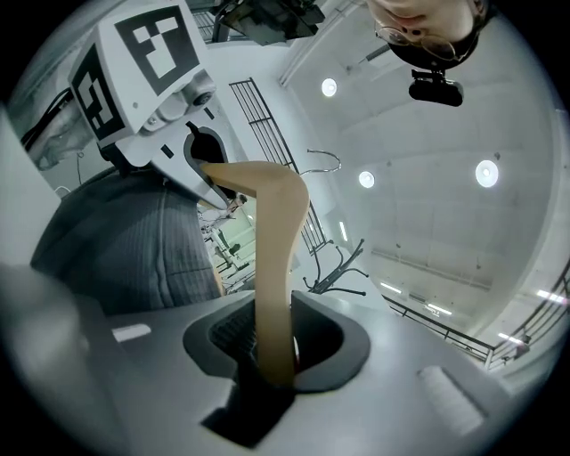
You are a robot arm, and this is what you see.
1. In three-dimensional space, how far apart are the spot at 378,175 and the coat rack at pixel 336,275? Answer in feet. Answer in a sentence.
Measured point to point, the spot at 378,175 and the coat rack at pixel 336,275 are 15.2 ft apart.
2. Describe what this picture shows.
A fisheye view from a gripper shows a tan, bent object held in its black jaws and reaching toward a second device with black-and-white square markers, with a person's face at the top and a white ceiling with round lights behind.
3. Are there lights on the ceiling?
Yes, there are.
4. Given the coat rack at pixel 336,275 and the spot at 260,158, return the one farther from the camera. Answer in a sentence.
Checking the coat rack at pixel 336,275 against the spot at 260,158, the farther from the camera turns out to be the spot at 260,158.
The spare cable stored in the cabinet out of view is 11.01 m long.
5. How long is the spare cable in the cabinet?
The spare cable is 11.01 m long.
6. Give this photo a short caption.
Gripper holding a bent tan object
